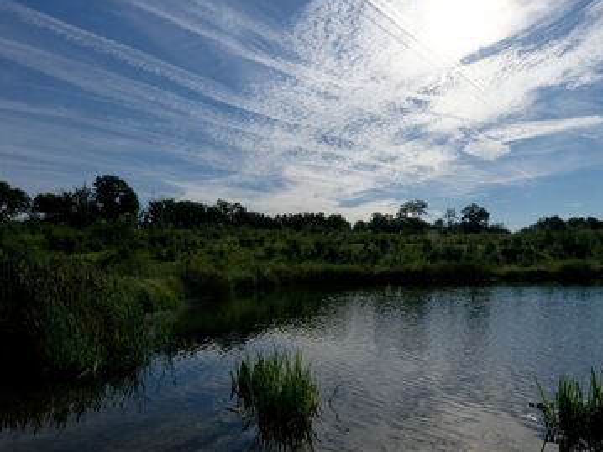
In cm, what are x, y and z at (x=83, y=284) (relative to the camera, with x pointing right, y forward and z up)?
(-722, 1848, -201)

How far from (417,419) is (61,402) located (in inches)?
347

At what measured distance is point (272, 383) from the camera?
11.7 meters

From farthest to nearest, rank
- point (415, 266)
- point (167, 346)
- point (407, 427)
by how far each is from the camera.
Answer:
1. point (415, 266)
2. point (167, 346)
3. point (407, 427)

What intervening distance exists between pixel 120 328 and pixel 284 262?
39.8 m

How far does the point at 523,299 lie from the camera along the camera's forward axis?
3607cm

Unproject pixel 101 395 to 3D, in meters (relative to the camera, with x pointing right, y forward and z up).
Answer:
(-5.28, 14.62, -4.56)

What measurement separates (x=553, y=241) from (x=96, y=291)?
7125cm

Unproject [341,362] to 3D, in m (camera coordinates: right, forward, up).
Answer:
(1.48, 18.91, -4.90)

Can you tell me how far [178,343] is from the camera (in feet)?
74.9

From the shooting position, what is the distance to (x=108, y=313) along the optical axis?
61.4 ft

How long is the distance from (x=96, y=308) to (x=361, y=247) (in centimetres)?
5498

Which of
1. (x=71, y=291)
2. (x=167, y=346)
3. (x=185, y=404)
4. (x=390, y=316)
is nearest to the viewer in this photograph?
(x=185, y=404)

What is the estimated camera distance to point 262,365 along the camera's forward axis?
12.6 meters

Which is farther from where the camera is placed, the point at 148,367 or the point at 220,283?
the point at 220,283

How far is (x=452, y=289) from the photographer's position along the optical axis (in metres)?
45.6

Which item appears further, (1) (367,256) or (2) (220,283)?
(1) (367,256)

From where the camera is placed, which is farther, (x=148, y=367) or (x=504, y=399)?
(x=148, y=367)

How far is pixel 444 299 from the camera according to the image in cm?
3778

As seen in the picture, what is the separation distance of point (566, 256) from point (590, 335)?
50.7 m

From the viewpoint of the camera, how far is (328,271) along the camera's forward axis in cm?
5536

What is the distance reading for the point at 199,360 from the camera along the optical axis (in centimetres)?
1952

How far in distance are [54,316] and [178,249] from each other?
48.1m
